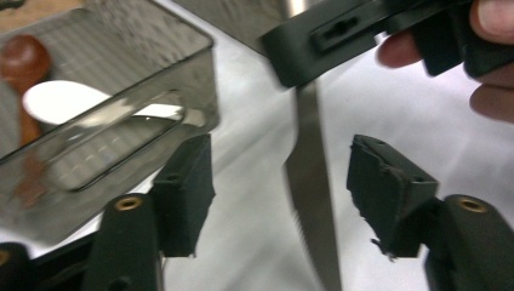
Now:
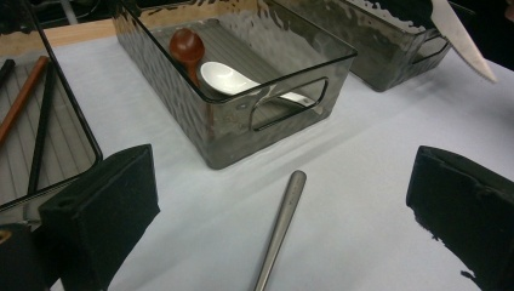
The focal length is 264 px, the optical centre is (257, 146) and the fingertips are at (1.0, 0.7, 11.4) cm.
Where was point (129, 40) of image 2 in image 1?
out of view
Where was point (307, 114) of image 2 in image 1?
[181, 130]
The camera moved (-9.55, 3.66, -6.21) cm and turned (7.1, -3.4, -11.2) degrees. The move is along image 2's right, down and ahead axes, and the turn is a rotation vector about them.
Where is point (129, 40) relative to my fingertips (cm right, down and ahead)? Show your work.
Match in image 1: out of view, so can't triangulate
Depth ≈ 28.9 cm
Right of the camera = (x − centre x) × depth ÷ focal length = (129 − 257) × 28.9 ÷ 264 = -14.0 cm
Down from the camera = (y − centre y) × depth ÷ focal length = (40 − 146) × 28.9 ÷ 264 = -11.6 cm
From the fingertips = (right, down, depth) − fingertips = (-14.0, -11.6, 28.9) − (1.0, 0.7, 11.4) = (-15.0, -12.3, 17.5) cm
Between the fingers? no
